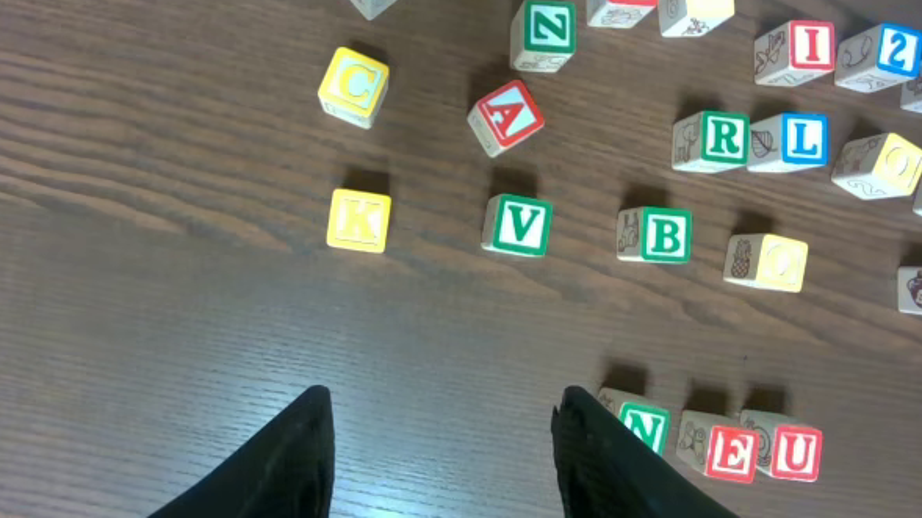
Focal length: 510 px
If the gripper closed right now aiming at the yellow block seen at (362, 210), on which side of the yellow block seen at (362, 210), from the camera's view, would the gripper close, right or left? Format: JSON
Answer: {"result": "right"}
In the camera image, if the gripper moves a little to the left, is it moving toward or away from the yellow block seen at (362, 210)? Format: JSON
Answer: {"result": "toward"}
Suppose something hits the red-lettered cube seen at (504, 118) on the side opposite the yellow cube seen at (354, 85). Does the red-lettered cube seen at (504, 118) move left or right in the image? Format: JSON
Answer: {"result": "left"}
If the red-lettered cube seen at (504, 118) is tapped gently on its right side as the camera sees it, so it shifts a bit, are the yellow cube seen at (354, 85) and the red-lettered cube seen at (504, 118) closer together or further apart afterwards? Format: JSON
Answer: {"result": "closer together"}
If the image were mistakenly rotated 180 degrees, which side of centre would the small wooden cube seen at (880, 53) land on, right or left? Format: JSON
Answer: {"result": "left"}
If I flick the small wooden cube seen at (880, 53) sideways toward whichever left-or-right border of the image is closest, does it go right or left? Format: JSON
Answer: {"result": "right"}
